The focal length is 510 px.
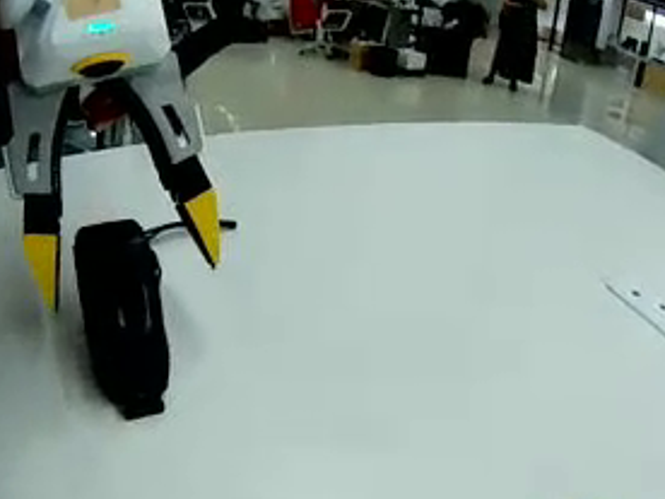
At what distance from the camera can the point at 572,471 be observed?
261mm

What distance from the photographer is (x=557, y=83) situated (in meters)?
4.730

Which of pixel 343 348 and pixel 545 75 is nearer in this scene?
pixel 343 348

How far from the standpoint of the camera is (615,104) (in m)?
4.346

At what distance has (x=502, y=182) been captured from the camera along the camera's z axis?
63.9 centimetres

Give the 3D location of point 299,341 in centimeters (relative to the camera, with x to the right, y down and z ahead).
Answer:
(-2.1, 6.1, 33.3)

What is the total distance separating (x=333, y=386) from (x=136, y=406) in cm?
11.8

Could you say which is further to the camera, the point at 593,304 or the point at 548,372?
the point at 593,304

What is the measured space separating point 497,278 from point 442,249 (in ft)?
0.195

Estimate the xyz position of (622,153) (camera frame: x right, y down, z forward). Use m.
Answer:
(0.605, -0.203, 0.920)

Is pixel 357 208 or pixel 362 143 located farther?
pixel 362 143

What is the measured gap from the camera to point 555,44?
5.603 m

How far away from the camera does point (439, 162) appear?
0.665m

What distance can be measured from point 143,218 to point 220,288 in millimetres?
134

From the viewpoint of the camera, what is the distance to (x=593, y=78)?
16.419 ft

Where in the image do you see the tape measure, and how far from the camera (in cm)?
[124, 312], 25.0 cm

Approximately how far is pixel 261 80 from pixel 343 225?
368.5 cm

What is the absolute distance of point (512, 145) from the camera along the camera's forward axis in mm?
794
